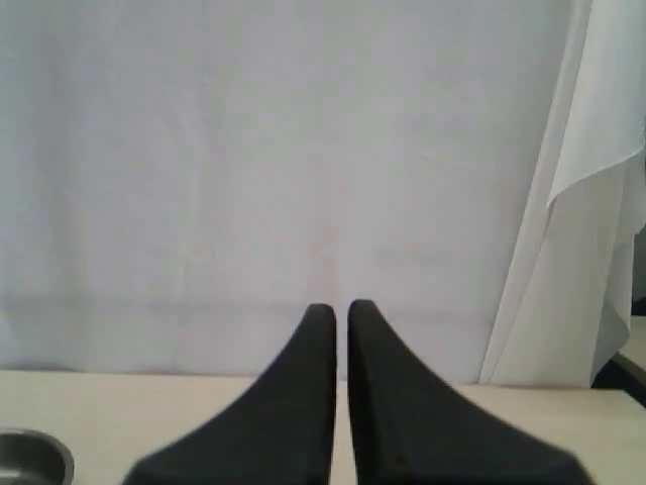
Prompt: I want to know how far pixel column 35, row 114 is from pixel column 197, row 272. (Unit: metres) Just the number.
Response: 0.294

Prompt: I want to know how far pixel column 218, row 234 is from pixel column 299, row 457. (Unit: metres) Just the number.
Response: 0.663

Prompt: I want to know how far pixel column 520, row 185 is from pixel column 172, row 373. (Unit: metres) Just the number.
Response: 0.582

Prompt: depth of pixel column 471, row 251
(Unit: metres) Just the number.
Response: 0.733

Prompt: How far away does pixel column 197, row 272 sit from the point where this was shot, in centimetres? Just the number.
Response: 71.5

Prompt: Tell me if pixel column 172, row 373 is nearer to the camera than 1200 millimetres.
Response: yes

